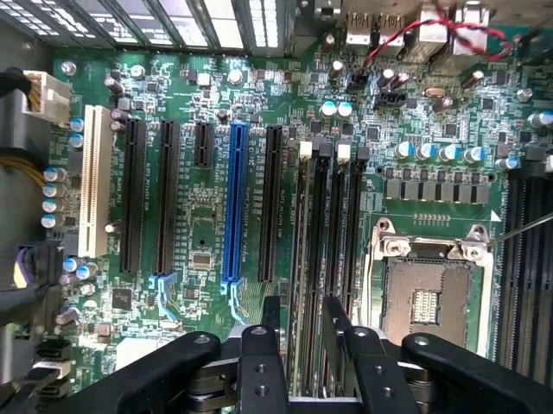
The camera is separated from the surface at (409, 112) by 8in.
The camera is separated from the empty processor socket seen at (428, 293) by 8in.
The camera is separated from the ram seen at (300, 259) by 8in.
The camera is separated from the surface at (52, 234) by 8in.
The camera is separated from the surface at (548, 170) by 7in.
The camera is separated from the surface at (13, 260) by 7in.
